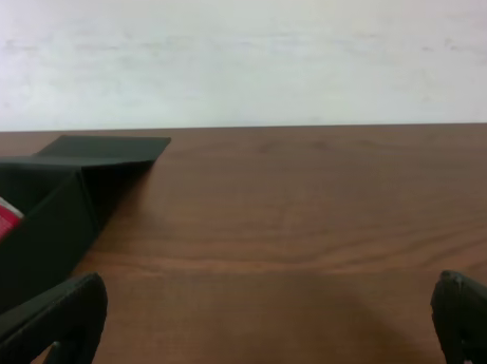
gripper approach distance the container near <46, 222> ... 17.2 cm
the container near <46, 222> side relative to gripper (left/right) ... left
